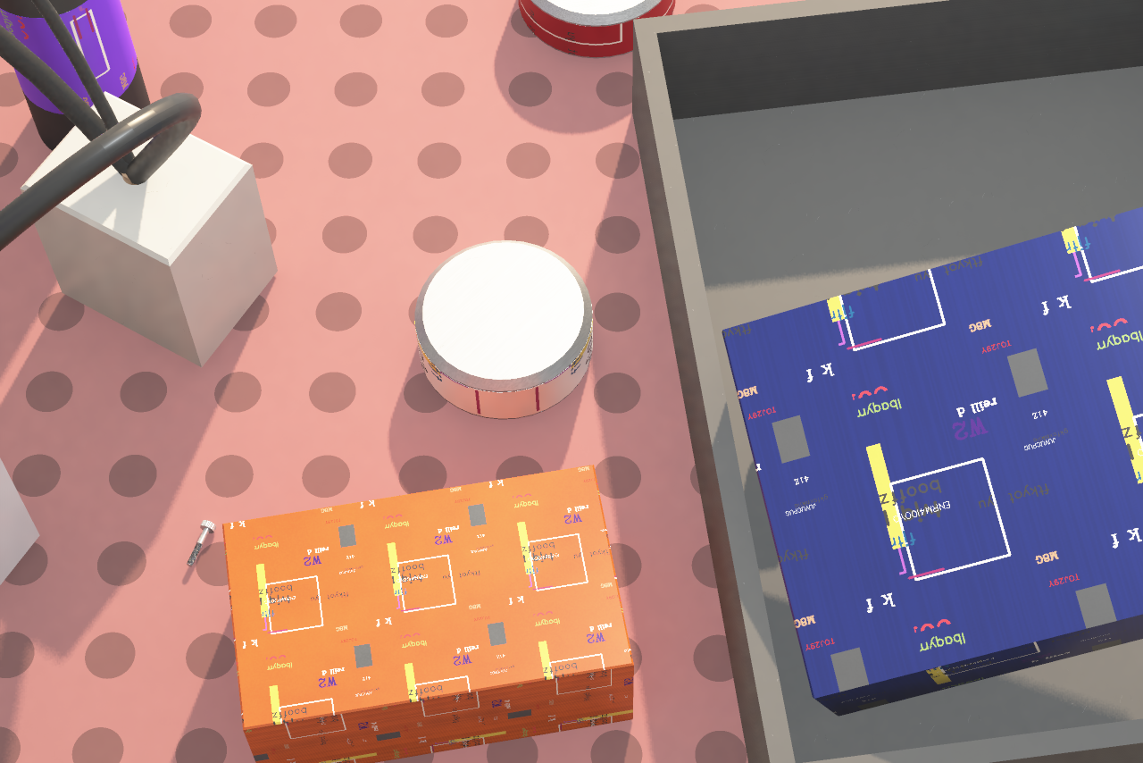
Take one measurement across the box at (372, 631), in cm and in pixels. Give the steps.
Actual size ≈ 16.5 cm
Edge pixels: (235, 653), (619, 592)
Size in the image = √((619 − 235)² + (653 − 592)²) = 389 px
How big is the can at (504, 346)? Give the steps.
Actual size ≈ 8.8 cm
Edge pixels: (504, 240), (504, 418)
Size in the image = 418 − 240 = 178 px
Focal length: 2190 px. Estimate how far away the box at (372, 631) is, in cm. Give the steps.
Depth = focal length × actual size ÷ size in the image = 2190 × 16.5 ÷ 389 = 92.9 cm
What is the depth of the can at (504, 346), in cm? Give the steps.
Depth = focal length × actual size ÷ size in the image = 2190 × 8.8 ÷ 178 = 108.3 cm
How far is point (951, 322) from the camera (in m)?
0.92
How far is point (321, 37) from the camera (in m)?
1.17
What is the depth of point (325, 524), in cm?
95.7
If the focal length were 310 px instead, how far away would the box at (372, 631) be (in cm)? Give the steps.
Depth = focal length × actual size ÷ size in the image = 310 × 16.5 ÷ 389 = 13.1 cm
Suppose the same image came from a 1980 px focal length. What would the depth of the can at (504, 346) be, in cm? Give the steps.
Depth = focal length × actual size ÷ size in the image = 1980 × 8.8 ÷ 178 = 97.9 cm
